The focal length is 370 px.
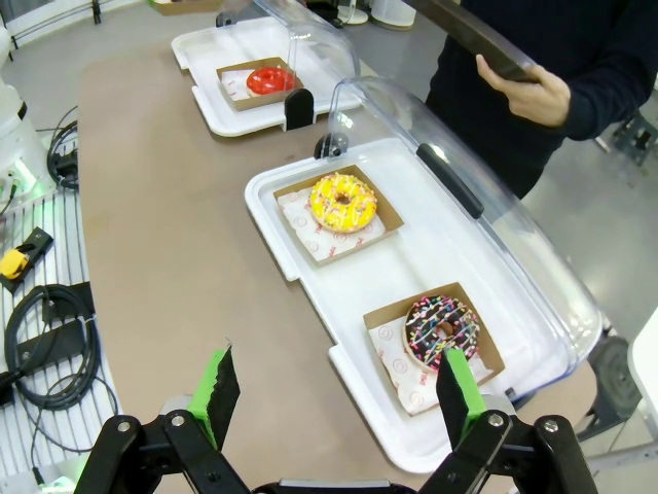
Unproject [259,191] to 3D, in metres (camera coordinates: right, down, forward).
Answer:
(-0.101, -0.091, 0.525)

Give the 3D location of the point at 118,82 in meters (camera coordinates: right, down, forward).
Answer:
(-0.482, -0.394, 0.692)

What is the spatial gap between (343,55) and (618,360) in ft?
4.23

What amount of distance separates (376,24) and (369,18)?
0.13m

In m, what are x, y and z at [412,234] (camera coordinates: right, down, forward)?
(0.122, -0.031, 0.536)

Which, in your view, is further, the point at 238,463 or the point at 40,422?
the point at 40,422

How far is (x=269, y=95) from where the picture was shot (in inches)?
25.27

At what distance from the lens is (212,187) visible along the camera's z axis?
0.55m

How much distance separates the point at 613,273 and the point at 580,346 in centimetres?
205.5

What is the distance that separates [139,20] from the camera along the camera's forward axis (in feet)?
8.80

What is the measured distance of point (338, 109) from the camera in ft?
1.57

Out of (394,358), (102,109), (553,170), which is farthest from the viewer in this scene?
(553,170)

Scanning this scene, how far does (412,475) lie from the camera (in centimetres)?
36.3

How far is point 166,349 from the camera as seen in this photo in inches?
16.28

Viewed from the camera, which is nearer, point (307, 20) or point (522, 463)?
point (522, 463)

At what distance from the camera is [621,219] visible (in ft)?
6.57

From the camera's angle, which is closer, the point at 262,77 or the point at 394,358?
the point at 394,358

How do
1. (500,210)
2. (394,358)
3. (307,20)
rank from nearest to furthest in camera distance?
(500,210) < (394,358) < (307,20)

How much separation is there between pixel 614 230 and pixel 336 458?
247.2cm

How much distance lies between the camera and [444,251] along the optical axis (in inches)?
20.74

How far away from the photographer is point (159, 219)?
0.51 meters

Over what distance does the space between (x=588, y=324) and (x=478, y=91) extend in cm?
50.1

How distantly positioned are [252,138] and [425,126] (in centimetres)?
33.4
